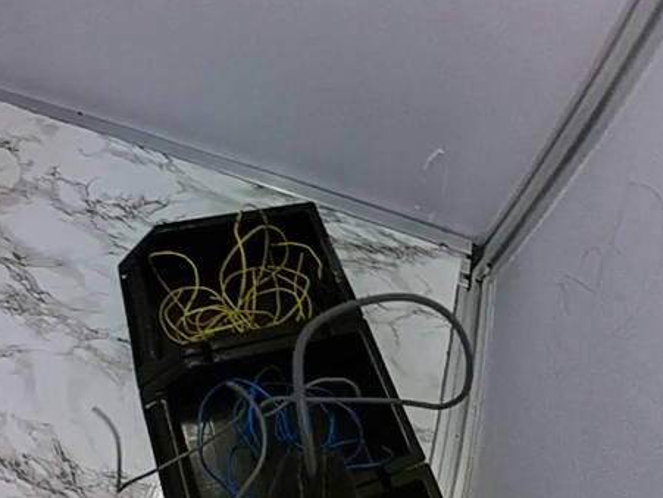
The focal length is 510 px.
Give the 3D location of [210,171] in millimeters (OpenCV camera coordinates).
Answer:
(-135, -87, 552)

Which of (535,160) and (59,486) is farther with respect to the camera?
(535,160)

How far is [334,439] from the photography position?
39.4 cm

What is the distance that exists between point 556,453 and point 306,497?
12.24 inches

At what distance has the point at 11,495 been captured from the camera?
0.31 m

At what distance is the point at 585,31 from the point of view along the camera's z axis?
36.7 centimetres

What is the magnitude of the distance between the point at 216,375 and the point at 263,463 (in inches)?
3.15

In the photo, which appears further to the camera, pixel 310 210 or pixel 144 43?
pixel 144 43

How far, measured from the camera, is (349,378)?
1.347 ft

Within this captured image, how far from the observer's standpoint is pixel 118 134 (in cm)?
55.9

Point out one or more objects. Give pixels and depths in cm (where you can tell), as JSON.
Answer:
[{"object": "curled grey cable", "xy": [394, 298]}, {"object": "black compartmented tray", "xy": [146, 312], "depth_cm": 39.3}]

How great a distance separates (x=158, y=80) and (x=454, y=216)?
0.37m

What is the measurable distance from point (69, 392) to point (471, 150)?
439mm

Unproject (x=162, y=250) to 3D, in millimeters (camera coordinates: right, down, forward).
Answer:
(-143, 2, 414)

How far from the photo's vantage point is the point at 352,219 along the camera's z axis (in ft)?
1.81

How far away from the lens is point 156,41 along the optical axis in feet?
1.57

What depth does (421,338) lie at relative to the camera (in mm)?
481

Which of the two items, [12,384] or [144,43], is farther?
[144,43]
